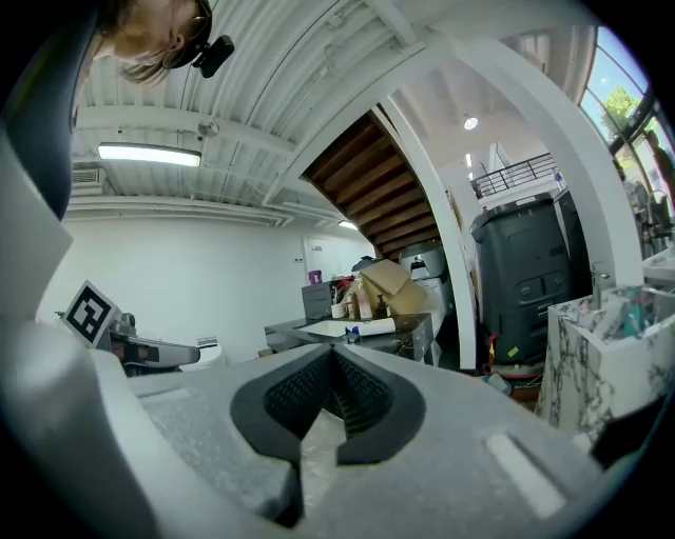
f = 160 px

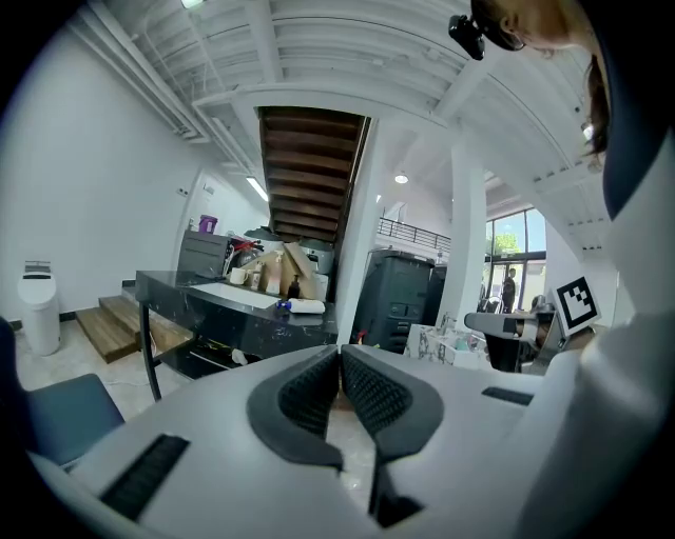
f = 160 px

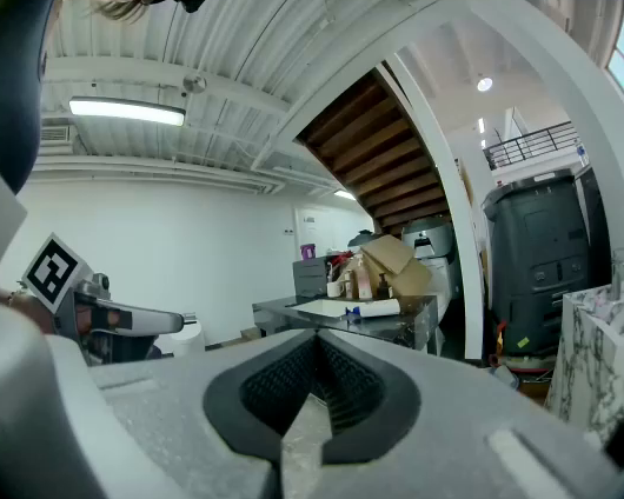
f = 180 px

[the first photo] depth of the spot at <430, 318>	72 cm.
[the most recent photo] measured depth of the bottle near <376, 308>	62 cm.
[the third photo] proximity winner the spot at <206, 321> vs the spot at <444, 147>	The spot at <444, 147>.
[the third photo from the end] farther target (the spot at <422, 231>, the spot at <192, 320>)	The spot at <422, 231>.
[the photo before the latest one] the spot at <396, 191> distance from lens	400 cm.
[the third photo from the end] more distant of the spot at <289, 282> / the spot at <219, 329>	The spot at <289, 282>.
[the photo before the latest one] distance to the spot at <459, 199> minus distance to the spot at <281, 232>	-173 cm.
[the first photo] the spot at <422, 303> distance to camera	109 cm.
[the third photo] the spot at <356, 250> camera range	210 cm.
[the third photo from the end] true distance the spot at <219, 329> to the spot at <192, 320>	43 cm.
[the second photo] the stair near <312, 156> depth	186 cm.
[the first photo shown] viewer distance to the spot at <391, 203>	223 cm.
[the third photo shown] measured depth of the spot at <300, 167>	299 cm.
